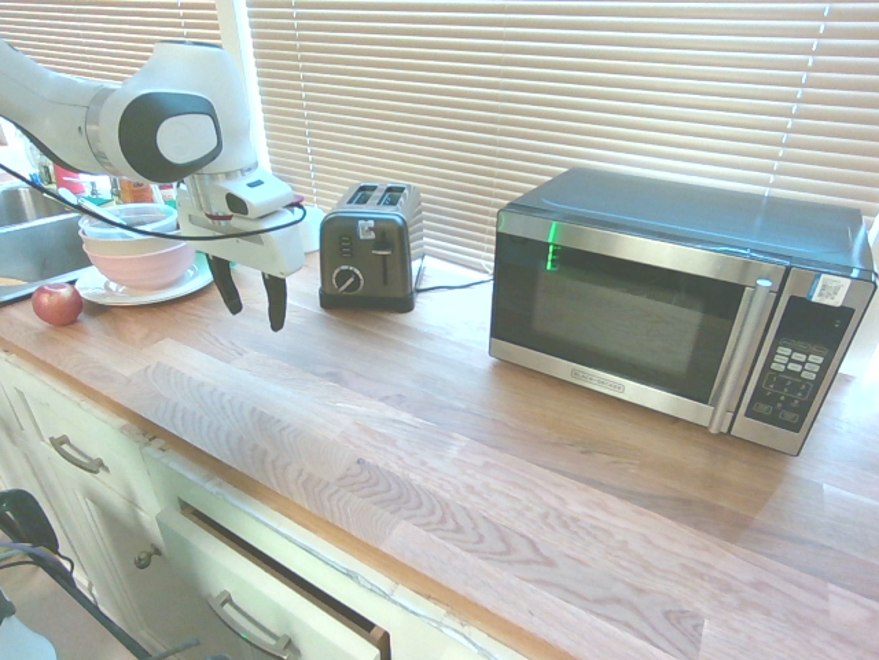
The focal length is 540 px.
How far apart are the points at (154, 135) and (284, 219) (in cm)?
16.3
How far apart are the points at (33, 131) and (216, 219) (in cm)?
18.7
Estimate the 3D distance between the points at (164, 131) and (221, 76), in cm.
10.5
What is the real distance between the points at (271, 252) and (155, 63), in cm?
21.7
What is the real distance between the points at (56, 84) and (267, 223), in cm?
23.2
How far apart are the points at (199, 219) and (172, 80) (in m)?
0.20
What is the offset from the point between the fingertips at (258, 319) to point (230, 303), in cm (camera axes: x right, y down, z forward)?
-4.1, -2.3, 0.0
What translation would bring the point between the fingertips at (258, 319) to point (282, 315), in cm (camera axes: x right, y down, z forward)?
4.2, -0.5, -3.3
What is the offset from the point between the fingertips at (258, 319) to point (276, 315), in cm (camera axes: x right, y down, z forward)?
3.8, -0.5, -4.3
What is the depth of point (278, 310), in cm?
71.8
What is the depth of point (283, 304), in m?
0.72
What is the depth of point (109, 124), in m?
0.50
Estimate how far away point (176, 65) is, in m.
0.54
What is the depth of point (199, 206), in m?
0.64
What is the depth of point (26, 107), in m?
0.52
